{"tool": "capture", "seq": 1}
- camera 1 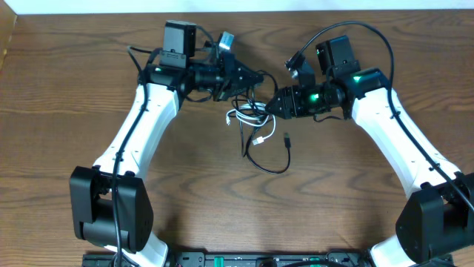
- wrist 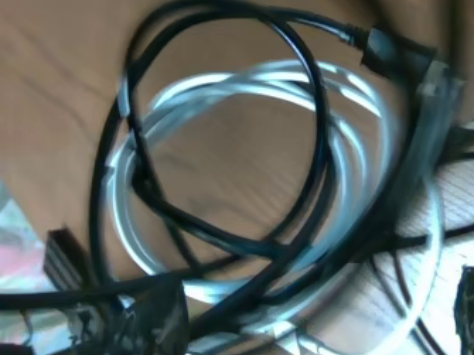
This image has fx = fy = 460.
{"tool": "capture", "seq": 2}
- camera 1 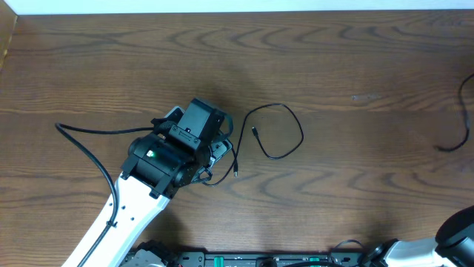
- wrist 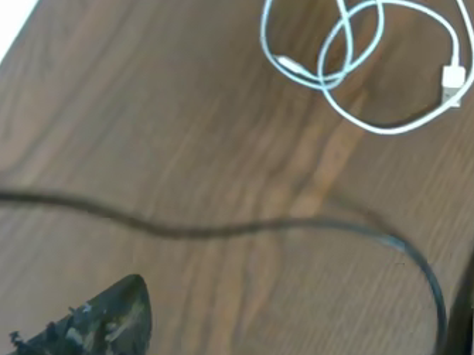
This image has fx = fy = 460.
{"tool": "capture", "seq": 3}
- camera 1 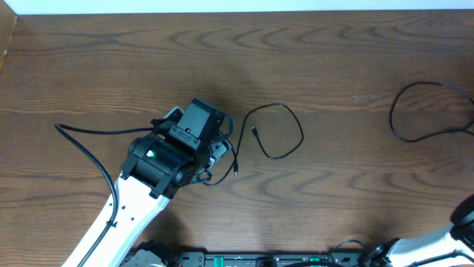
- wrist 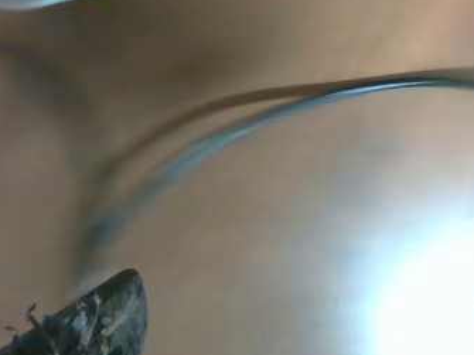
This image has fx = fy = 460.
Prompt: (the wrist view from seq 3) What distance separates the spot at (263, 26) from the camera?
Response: It's 0.205 m away.

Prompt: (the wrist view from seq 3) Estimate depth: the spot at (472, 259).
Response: I'd say 0.205 m.

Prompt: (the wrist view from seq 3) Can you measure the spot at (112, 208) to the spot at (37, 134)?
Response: About 0.047 m, straight-line.

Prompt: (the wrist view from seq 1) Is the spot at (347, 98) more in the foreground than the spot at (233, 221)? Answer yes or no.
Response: Yes

